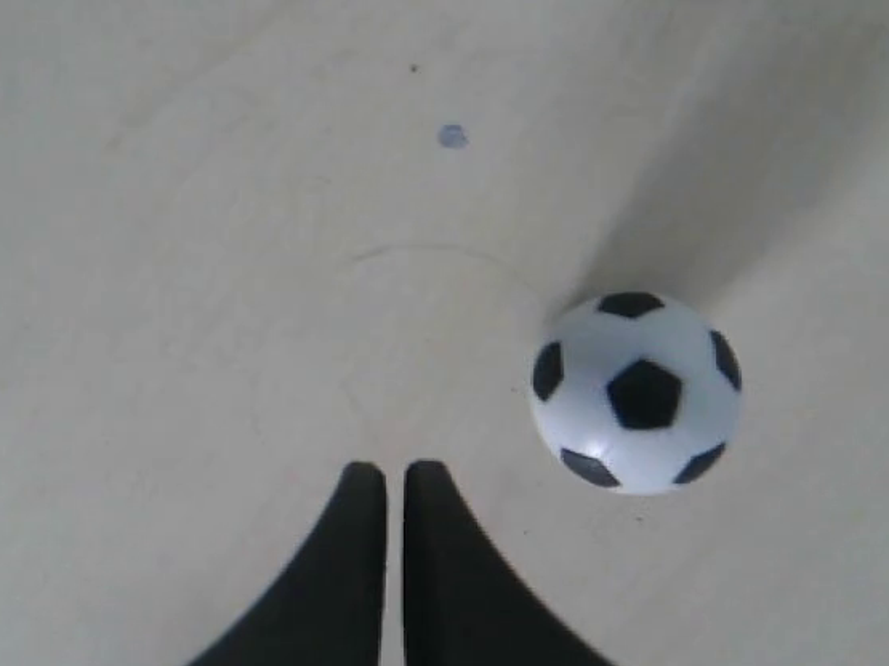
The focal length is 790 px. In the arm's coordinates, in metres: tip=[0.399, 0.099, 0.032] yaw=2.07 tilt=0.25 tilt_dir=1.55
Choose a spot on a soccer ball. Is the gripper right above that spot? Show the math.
Soccer ball: pixel (636, 393)
Where the gripper would land: (363, 396)
Gap right in the image ≈ 0.038 m
Gap up in the image ≈ 0.017 m
Image right, in the arm's axes = (cos(yaw), sin(yaw)) = (cos(2.07), sin(2.07)) = (-0.479, 0.878)
Image up, in the arm's axes = (-sin(yaw), cos(yaw)) = (-0.878, -0.479)
Move = gap right × image right + gap up × image up = 0.038 × (-0.479, 0.878) + 0.017 × (-0.878, -0.479) = (-0.033, 0.025) m
Target = tip + move = (0.399, 0.099) + (-0.033, 0.025) = (0.366, 0.124) m
Distance to move = √((-0.033)² + 0.025²) = 0.041 m
Lined up (within 0.02 m)? 0.041 ≥ 0.02, so no
